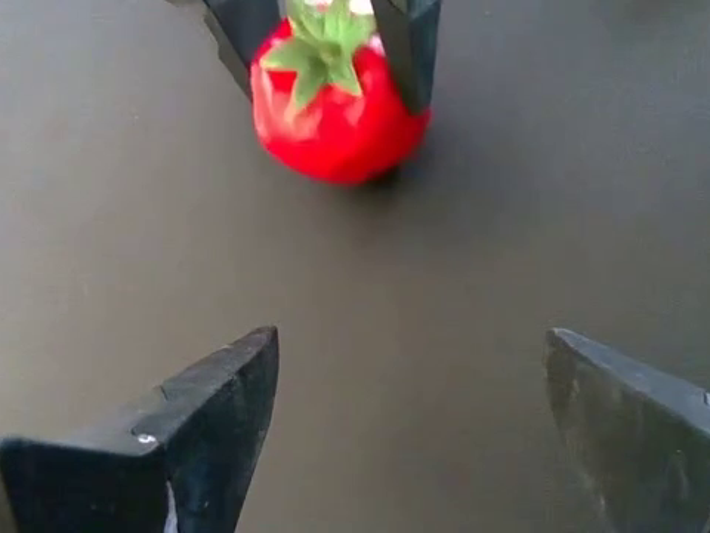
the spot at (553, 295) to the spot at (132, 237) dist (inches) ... 7.5
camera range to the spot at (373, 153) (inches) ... 6.5
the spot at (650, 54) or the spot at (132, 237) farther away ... spot at (132, 237)
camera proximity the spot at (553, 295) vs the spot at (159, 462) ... spot at (159, 462)
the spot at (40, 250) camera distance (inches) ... 9.7
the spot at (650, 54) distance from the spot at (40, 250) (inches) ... 11.6
